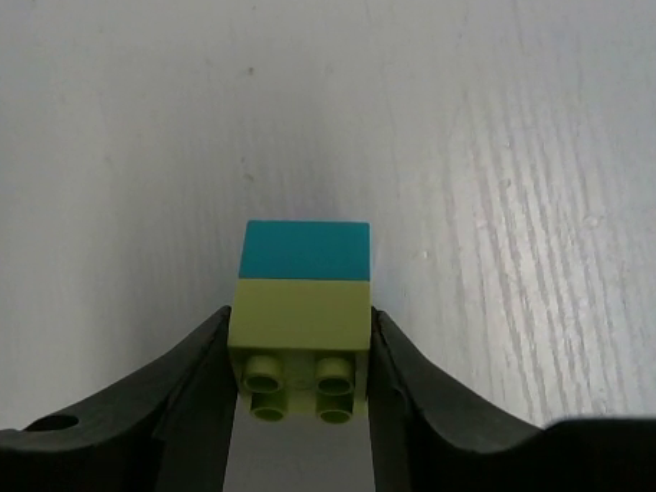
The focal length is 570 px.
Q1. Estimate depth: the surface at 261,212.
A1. 174 mm

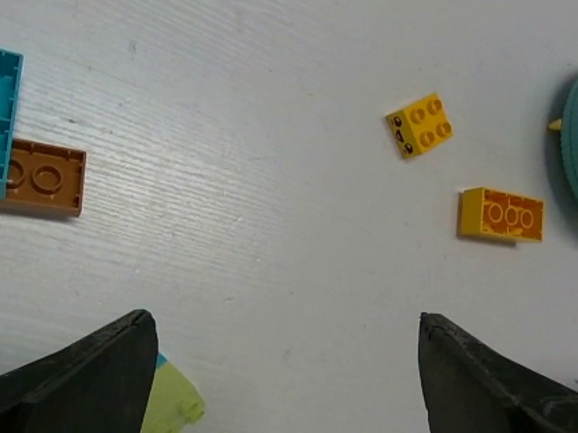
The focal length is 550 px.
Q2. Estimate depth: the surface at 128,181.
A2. 288 mm

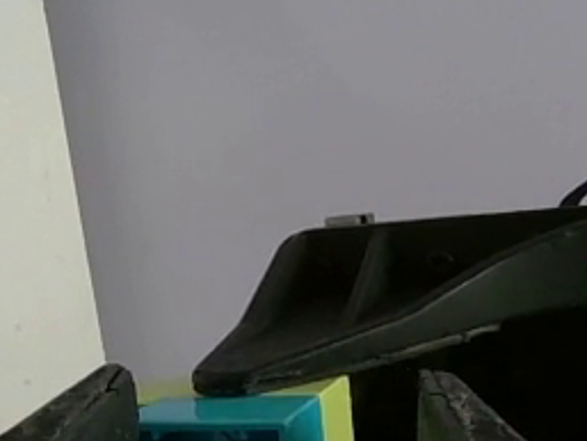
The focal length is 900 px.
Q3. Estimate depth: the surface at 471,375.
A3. 225 mm

